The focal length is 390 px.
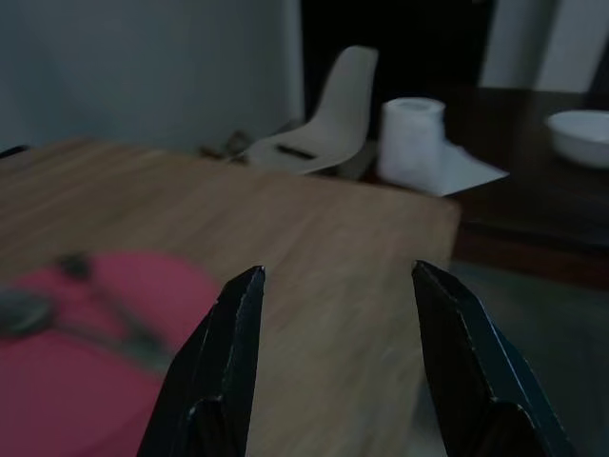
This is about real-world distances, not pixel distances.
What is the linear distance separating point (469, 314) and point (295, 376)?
0.19 metres

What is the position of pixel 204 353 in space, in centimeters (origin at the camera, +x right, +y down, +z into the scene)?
(-1.9, 2.3, 7.2)

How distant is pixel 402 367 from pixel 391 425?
4.1 cm

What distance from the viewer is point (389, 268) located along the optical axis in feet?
1.09

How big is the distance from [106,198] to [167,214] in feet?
0.32

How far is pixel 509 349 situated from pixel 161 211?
1.354ft

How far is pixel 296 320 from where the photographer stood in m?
0.28

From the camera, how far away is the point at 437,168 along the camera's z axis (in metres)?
0.47

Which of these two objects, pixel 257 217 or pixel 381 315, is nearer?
pixel 381 315

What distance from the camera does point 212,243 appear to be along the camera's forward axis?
37.4 cm

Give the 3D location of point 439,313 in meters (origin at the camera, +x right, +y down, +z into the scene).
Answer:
(0.029, 0.019, 0.087)

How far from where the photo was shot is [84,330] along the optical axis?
0.28m

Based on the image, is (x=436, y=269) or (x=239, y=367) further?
(x=436, y=269)

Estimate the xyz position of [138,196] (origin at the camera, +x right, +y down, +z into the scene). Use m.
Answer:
(-0.201, -0.036, 0.460)

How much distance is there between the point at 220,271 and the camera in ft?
1.10

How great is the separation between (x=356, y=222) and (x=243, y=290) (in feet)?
1.02

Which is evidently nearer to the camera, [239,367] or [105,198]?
[239,367]

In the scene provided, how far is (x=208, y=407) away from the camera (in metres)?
0.06

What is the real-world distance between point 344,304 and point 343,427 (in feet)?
0.32

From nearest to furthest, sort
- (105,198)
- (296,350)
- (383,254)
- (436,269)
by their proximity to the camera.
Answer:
(436,269), (296,350), (383,254), (105,198)

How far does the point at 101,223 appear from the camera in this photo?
1.352 ft

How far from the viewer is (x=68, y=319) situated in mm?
285

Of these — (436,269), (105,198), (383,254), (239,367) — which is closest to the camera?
(239,367)
